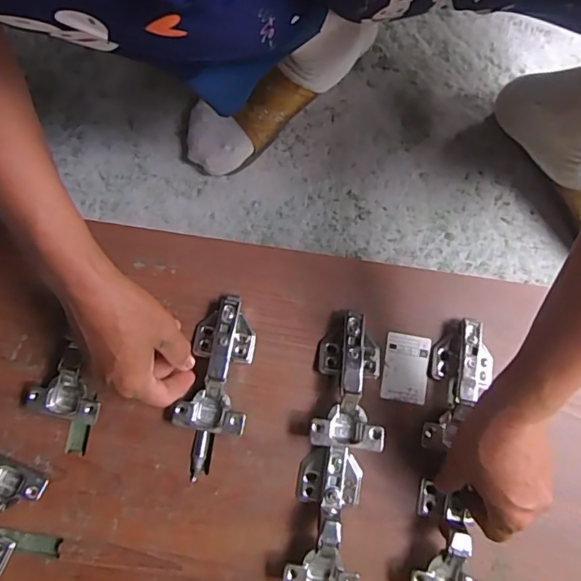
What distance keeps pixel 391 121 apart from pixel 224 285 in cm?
24.4

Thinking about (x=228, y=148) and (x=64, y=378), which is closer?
(x=64, y=378)

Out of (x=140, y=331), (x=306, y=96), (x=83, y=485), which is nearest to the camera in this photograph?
(x=140, y=331)

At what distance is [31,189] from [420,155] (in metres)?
0.375

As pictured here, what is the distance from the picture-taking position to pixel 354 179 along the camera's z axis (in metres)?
0.520

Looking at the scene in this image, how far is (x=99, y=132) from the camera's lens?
1.692 ft

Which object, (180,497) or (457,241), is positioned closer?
(180,497)

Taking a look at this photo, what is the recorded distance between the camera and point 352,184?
0.519 metres

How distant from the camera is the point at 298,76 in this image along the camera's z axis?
1.493 ft

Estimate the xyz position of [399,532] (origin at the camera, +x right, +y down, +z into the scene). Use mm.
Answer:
(92, 205, 453)

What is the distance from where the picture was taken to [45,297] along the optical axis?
0.466m

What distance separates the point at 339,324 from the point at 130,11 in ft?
1.081

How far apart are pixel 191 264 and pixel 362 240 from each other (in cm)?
16.8

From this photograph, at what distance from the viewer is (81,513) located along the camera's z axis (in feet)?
1.433

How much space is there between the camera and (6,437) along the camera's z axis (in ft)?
1.438

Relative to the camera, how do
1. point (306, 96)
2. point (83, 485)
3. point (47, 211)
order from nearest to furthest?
point (47, 211) < point (83, 485) < point (306, 96)

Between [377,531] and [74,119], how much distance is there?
0.487m

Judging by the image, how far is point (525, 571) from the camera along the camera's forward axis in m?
0.453

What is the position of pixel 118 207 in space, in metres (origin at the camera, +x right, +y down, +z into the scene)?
(-0.171, -0.082, 0.502)

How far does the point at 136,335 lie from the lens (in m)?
0.352

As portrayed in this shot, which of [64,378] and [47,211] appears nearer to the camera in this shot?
[47,211]

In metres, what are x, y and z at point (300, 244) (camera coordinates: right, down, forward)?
(0.010, -0.045, 0.506)

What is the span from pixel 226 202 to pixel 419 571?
0.362 m
